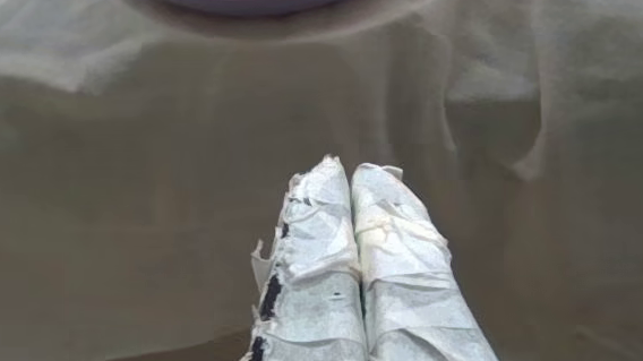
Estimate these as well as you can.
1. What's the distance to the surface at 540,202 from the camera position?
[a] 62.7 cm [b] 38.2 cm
[b]
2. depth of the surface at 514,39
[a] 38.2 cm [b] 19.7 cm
[a]
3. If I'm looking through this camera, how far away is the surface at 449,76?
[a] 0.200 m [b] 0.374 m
[b]
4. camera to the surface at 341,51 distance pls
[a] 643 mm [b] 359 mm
[b]
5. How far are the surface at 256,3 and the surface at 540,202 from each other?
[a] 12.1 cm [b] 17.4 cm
[b]
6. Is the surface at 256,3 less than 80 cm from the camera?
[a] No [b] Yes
[b]
